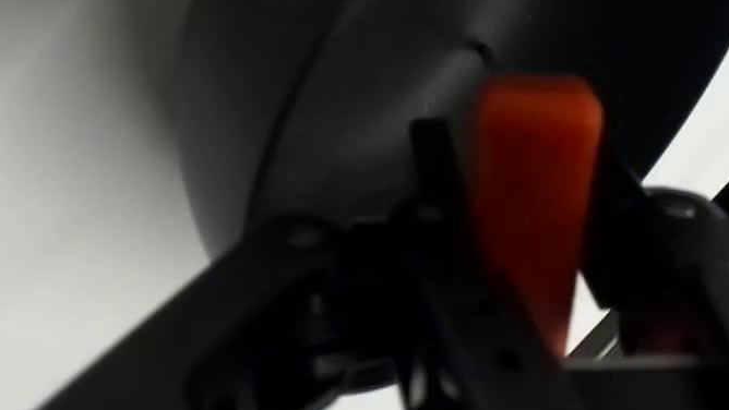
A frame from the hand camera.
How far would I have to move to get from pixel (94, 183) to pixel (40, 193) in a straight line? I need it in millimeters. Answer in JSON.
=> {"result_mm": 14}
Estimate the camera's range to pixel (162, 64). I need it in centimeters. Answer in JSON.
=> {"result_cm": 20.3}
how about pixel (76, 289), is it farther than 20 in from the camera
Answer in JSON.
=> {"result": false}
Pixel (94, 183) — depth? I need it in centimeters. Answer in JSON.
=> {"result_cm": 21.2}
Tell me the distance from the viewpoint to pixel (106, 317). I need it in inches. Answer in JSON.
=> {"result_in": 9.5}
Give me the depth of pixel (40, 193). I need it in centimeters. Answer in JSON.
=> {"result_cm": 20.4}
